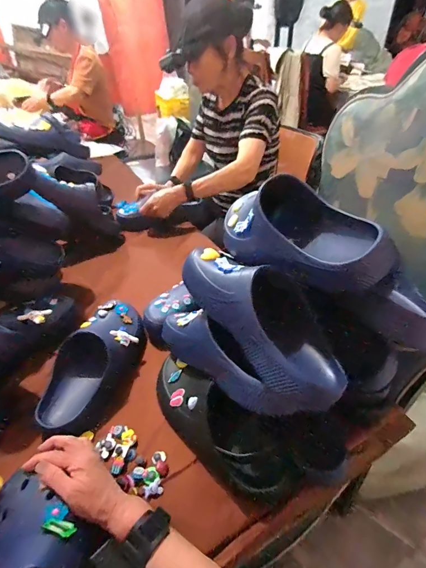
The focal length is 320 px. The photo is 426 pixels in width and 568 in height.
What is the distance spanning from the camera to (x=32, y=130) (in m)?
1.03

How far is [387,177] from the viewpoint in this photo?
1.679 feet

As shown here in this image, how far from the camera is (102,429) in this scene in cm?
52.4

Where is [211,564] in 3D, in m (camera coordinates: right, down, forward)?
(-0.002, 0.320, 0.362)

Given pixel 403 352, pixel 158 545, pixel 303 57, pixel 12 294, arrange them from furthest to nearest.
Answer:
1. pixel 303 57
2. pixel 12 294
3. pixel 403 352
4. pixel 158 545

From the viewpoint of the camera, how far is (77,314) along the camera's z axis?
28.22 inches

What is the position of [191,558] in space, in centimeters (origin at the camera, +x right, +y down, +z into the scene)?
(-2.5, 31.5, 36.4)

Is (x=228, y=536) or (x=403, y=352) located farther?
(x=403, y=352)

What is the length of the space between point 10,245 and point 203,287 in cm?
41.2

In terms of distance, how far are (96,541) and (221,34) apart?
1221 millimetres

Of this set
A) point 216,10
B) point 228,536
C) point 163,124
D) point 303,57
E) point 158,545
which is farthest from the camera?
point 303,57

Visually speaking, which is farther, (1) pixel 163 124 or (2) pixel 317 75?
(2) pixel 317 75

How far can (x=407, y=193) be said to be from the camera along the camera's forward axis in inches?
19.18

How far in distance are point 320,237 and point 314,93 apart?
2344 mm

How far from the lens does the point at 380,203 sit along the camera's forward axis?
532 mm

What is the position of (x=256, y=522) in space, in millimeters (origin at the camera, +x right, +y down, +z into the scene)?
(57, 314, 419)

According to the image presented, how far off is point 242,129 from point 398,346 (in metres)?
0.81

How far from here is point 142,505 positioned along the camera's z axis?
0.40 m

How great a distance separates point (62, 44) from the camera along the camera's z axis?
1965 mm

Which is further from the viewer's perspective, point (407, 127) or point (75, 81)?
point (75, 81)

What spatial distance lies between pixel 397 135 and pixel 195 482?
58.5 centimetres

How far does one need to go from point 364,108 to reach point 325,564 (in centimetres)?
106.7

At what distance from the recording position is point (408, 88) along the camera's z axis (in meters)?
0.47
